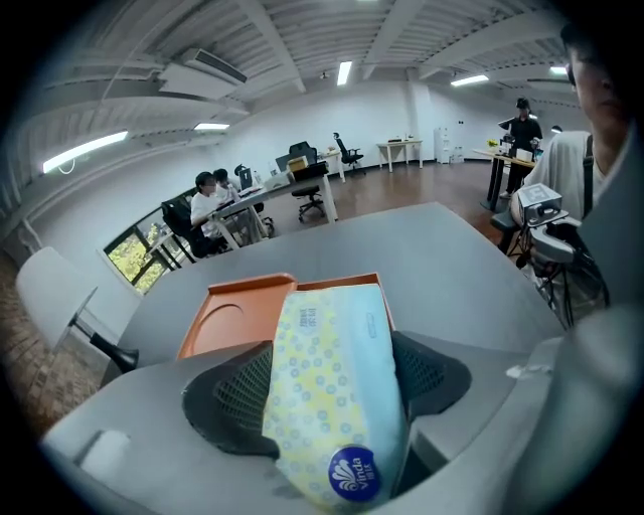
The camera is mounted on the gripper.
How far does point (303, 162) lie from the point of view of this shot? 1.123 metres
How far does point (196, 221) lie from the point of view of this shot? 1.415 metres
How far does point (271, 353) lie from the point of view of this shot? 0.087 metres
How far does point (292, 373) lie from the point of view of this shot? 0.078 metres
